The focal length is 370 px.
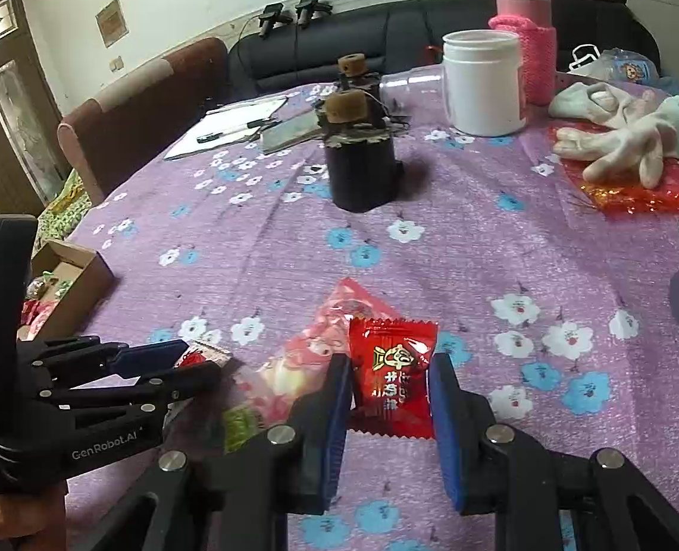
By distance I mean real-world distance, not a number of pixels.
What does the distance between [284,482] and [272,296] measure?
19.3 centimetres

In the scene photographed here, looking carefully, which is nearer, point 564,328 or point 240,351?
point 564,328

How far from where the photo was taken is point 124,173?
1.292m

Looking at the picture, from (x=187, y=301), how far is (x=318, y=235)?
119 millimetres

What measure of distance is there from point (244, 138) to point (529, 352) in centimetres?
49.3

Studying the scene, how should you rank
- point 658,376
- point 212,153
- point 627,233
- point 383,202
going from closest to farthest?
point 658,376, point 627,233, point 383,202, point 212,153

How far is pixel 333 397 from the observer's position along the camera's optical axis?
3.67 inches

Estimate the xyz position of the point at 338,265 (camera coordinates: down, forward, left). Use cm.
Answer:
(-0.7, 25.8, 0.0)

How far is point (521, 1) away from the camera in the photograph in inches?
11.30

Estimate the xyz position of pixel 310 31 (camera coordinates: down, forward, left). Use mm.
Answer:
(-1010, 1276, 154)

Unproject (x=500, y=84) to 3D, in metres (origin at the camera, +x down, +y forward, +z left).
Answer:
(-0.187, 0.294, -0.151)

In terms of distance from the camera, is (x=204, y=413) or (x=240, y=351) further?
(x=240, y=351)

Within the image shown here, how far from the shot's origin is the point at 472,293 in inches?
8.18

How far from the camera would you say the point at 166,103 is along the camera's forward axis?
1.385m

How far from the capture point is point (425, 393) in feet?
0.362

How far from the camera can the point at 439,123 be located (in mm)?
380

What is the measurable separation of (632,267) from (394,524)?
203 millimetres

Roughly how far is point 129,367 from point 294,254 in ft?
0.483

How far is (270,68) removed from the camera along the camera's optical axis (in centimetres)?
139.8

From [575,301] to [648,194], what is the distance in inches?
5.14

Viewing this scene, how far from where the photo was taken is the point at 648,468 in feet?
0.333

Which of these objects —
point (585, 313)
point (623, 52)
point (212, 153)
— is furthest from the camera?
point (623, 52)

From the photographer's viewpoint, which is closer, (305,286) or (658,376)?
(658,376)
